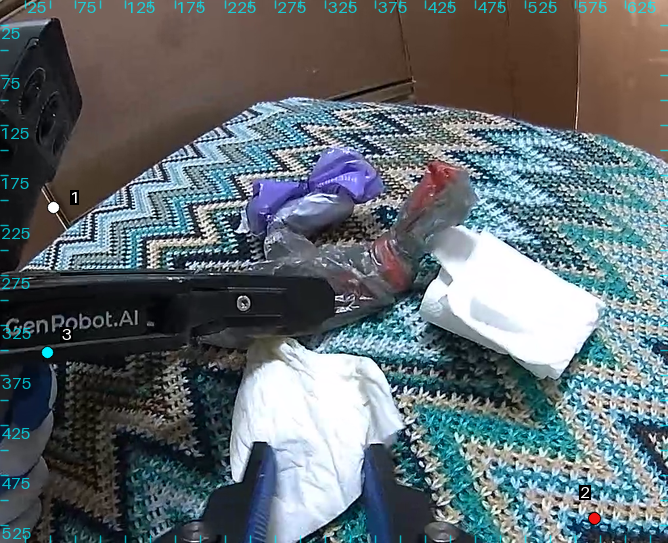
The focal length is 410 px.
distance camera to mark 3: 6.9 centimetres
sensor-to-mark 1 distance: 41.9 centimetres
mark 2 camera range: 8.4 centimetres
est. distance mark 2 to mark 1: 56.6 centimetres
